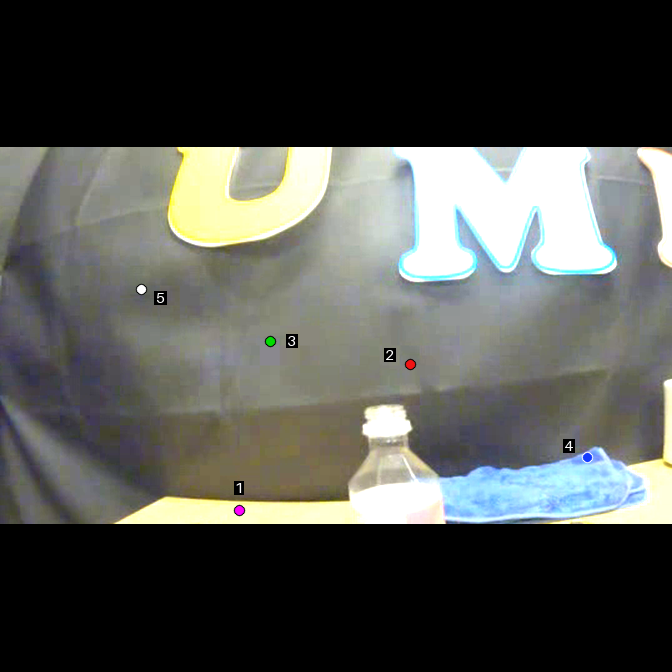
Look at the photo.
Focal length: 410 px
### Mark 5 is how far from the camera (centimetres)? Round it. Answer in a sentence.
In this image, the depth of mark 5 is roughly 68 centimetres.

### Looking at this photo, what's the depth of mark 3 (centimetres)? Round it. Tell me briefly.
The camera is separated from mark 3 by 64 centimetres.

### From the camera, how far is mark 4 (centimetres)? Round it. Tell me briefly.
The camera is separated from mark 4 by 51 centimetres.

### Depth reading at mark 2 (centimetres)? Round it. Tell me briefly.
The photo places mark 2 at a depth of 60 centimetres.

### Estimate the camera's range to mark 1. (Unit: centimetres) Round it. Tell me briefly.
The depth of mark 1 is 61 centimetres.

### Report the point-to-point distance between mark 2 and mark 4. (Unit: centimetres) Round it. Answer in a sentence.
The actual distance between mark 2 and mark 4 is close to 34 centimetres.

